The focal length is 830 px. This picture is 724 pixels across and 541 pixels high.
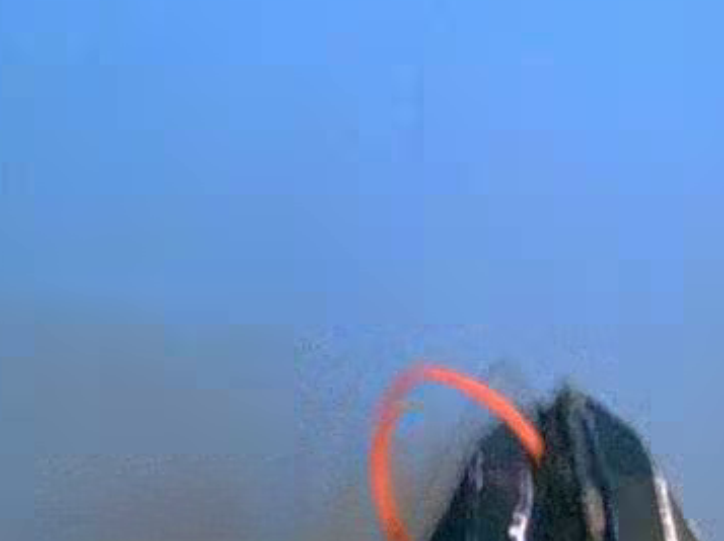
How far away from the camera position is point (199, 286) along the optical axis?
0.107m

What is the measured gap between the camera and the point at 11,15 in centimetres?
9.2

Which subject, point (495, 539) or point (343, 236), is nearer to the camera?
point (495, 539)

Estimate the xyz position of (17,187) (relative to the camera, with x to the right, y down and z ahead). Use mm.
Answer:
(-39, -9, 97)

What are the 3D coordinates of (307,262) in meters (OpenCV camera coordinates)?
(-0.007, -0.001, 0.113)

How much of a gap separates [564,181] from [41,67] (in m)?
0.077

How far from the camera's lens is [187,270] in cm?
10.6

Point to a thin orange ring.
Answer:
(394, 436)

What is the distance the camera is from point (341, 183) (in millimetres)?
112

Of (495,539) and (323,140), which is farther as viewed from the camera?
(323,140)

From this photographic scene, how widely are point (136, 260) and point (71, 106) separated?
19mm

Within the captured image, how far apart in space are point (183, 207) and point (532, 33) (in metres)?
0.056

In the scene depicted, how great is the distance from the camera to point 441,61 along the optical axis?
0.114 meters

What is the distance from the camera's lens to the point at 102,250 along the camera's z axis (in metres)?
0.102

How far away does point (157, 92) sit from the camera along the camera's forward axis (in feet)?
0.326

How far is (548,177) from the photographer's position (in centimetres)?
12.8

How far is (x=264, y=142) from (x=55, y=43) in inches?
1.02
